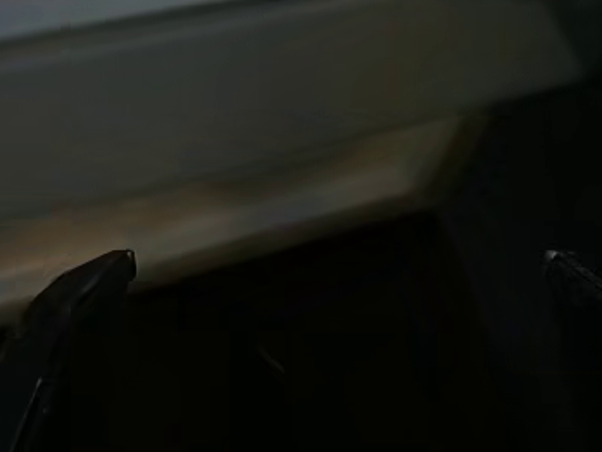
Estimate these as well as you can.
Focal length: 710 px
Prompt: Find the distance between the spot at pixel [571, 313] and the camera. Report lengths in centimeters. Just the number.
Response: 10.0

Prompt: Find the distance between the spot at pixel [30, 423] and the camera. Report lengths in centimeters. Just the number.
Response: 7.0

Prompt: Find the distance between the spot at pixel [9, 297] and the camera. Report lengths in centimeters. Just the number.
Response: 48.3

Prompt: Find the distance between the spot at pixel [45, 370] and the camera. Report lengths in centimeters. Just the number.
Response: 7.6

Prompt: Estimate the true distance between the spot at pixel [45, 370] and the spot at pixel [571, 313]. Report lengths in centimeters. Just the number.
Response: 7.0

